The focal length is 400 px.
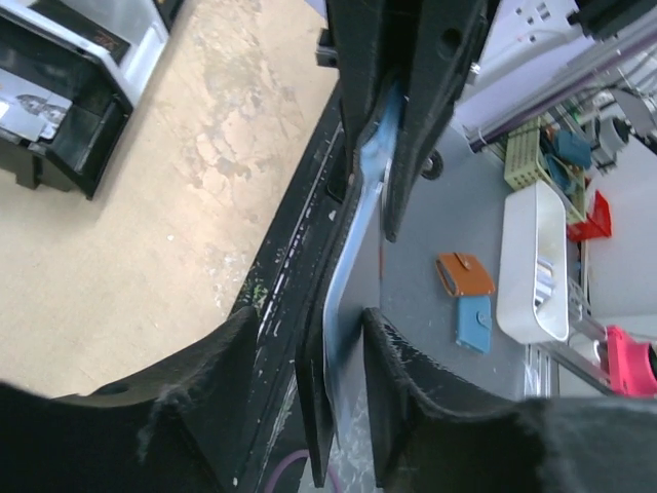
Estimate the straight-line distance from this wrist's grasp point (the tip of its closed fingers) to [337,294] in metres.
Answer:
0.031

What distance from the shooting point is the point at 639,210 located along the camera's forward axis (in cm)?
277.2

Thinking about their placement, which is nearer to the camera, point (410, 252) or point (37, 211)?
point (37, 211)

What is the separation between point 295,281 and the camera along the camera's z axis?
516 millimetres

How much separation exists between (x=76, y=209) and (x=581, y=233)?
331.4 cm

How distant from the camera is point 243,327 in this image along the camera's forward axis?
0.121 meters

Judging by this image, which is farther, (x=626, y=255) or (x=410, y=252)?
(x=626, y=255)

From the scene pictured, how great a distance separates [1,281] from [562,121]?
1.258 meters

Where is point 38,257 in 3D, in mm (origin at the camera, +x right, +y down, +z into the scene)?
(-274, 7, 367)

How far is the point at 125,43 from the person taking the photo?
1.564 feet

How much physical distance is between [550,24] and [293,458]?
0.542 meters

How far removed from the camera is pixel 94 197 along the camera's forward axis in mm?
411

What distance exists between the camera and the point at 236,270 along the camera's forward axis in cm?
47.7

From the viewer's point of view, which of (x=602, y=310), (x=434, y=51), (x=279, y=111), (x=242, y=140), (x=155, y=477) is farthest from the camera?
(x=602, y=310)

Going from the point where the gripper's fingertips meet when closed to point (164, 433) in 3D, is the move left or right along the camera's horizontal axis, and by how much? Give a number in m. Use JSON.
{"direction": "left", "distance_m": 0.019}

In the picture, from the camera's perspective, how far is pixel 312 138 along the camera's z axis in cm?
61.8

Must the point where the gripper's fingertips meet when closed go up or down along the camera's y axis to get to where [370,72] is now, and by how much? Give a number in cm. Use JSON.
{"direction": "up", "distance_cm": 9.1}

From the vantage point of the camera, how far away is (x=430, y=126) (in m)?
0.164

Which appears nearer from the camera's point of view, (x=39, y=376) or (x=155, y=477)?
(x=155, y=477)

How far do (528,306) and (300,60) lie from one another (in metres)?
0.564

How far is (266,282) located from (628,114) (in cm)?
75.2

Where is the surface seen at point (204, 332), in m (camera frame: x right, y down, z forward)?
(-0.140, 0.089, 0.434)

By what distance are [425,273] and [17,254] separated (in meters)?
0.533

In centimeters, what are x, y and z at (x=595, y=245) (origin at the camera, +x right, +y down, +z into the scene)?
(194.3, -3.0, 292.8)

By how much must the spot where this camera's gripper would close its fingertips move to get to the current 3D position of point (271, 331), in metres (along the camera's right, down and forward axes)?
(-0.066, 0.072, 0.328)

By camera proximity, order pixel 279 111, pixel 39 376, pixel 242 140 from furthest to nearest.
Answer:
pixel 279 111 → pixel 242 140 → pixel 39 376

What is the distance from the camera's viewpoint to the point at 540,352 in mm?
781
